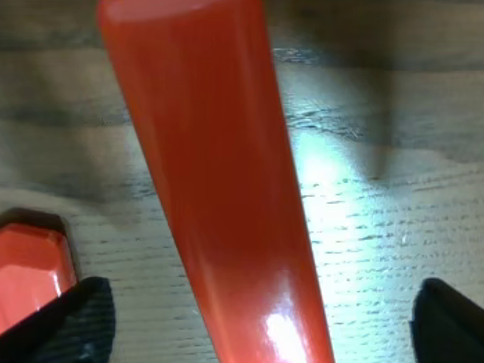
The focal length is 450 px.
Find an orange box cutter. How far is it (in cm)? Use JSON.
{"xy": [183, 24], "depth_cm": 5.9}
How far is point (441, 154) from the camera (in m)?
0.106
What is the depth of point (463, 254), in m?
0.122
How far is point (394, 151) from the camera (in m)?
0.104
